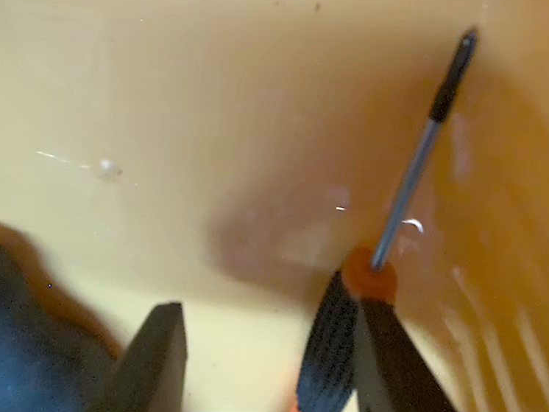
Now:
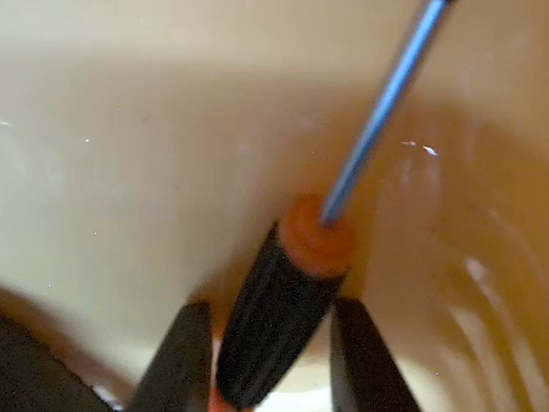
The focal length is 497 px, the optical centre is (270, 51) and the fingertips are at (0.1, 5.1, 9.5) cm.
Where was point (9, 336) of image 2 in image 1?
[92, 346]
